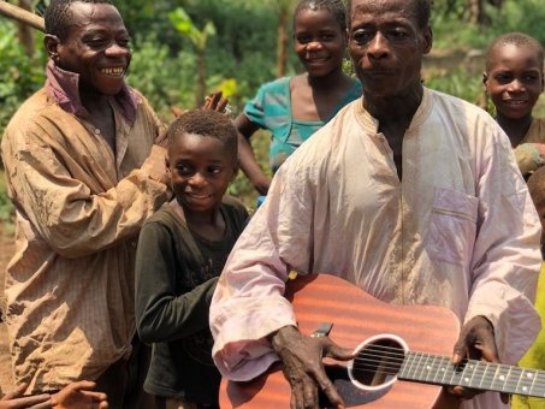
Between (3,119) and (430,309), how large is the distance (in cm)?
726

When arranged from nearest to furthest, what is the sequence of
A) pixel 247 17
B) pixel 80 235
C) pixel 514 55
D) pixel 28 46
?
pixel 80 235, pixel 514 55, pixel 28 46, pixel 247 17

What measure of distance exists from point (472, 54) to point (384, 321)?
11656 mm

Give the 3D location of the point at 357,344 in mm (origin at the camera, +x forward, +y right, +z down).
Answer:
(3436, 226, 371)

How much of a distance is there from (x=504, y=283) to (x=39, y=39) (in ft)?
27.2

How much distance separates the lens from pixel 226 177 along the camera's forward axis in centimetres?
418

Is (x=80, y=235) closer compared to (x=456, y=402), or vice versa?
(x=456, y=402)

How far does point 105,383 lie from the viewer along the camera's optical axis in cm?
446

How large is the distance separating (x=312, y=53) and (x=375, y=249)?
6.22ft

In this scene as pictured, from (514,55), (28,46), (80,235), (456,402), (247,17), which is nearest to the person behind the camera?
(456,402)

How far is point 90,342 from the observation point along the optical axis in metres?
4.30

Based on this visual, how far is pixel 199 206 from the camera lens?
13.5ft

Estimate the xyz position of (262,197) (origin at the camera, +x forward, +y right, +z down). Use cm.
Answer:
(524, -4, -3)

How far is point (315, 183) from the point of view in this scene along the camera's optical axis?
353 cm

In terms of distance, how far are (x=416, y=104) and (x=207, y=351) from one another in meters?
1.15

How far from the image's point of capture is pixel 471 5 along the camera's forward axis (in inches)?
649

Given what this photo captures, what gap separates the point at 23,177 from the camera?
13.9ft

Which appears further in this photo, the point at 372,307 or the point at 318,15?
the point at 318,15

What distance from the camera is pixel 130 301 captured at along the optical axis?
14.5 feet

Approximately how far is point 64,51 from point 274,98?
1.20m

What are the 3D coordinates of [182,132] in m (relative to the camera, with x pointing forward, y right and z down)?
(4.18, -0.29, -0.23)

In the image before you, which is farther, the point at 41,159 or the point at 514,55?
the point at 514,55

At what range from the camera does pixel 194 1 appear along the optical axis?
1567cm
